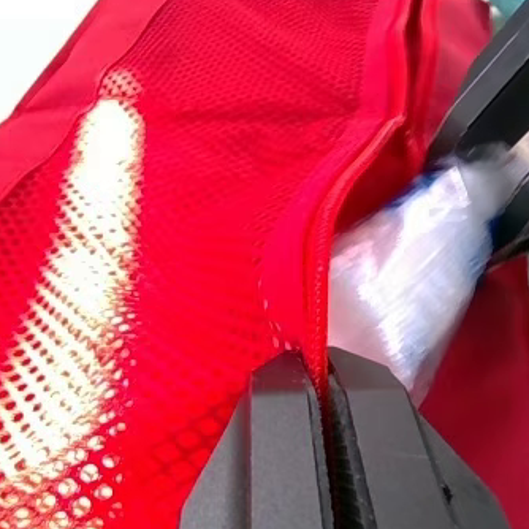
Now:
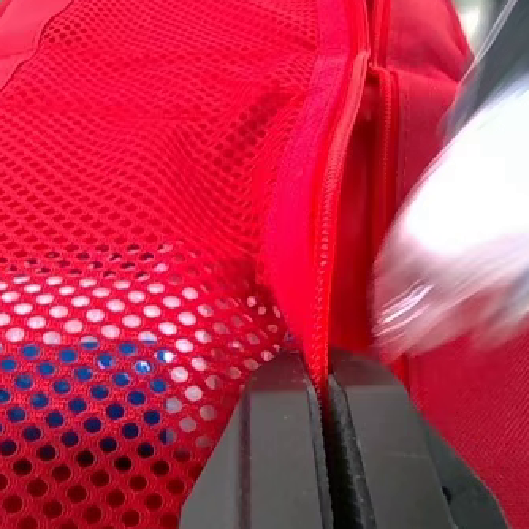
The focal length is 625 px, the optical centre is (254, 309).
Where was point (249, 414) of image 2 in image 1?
on the gripper
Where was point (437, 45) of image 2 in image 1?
hidden
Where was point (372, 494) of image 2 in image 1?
on the gripper
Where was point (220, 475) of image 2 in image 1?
on the gripper
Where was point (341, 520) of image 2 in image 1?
on the gripper
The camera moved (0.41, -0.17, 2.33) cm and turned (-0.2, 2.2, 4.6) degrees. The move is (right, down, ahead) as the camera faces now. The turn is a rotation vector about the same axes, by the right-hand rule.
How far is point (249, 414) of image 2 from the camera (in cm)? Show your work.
Same point in image 1: it moves with the camera, so can't triangulate
Depth by eye ≈ 7.2 cm
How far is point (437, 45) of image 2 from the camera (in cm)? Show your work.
Same point in image 1: hidden, so can't triangulate
Depth by eye ≈ 19.8 cm
